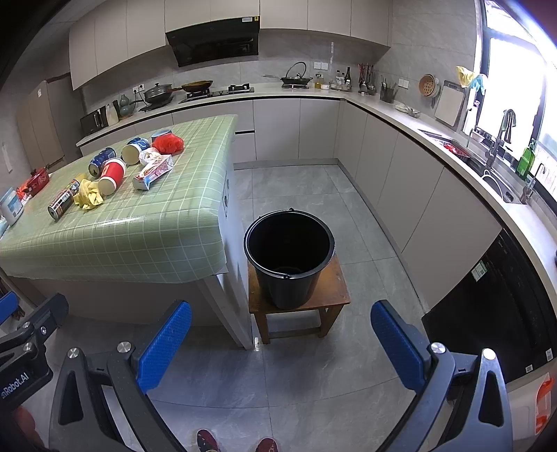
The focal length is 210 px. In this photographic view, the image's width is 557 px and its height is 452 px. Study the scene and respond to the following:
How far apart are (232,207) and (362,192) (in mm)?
1308

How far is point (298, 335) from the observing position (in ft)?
3.317

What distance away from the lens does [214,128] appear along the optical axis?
2.173 ft

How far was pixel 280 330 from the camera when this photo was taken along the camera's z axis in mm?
1013

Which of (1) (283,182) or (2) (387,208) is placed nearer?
(2) (387,208)

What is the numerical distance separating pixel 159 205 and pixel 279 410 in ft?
3.185

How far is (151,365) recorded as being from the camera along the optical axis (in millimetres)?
66

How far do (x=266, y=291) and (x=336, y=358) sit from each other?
24.31 inches

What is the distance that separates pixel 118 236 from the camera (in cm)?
32.3

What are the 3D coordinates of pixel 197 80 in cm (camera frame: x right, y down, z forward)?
(-93.0, -178.6, 177.7)

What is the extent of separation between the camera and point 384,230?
4.925 ft

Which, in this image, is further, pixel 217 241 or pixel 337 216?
pixel 337 216

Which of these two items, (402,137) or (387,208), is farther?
(387,208)

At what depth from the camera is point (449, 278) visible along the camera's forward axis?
2.787 feet

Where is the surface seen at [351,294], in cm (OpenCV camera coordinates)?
(42.1, 32.2, 118.7)

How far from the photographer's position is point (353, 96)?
168.1cm

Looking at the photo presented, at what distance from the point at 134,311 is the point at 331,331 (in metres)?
1.057

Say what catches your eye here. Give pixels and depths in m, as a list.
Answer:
- black plastic bucket [288,257]: 0.757 m
- small wooden stool [334,295]: 0.715 m
